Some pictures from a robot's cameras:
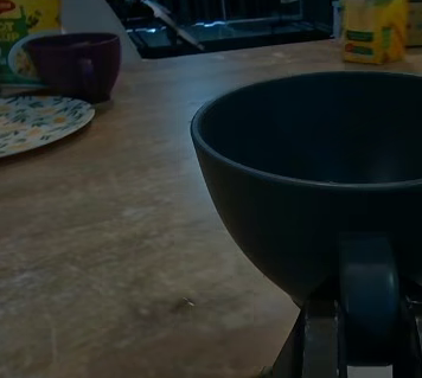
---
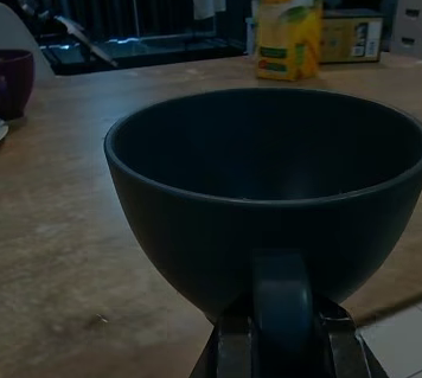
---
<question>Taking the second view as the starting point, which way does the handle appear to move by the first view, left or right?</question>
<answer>right</answer>
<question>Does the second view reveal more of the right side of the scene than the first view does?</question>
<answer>yes</answer>
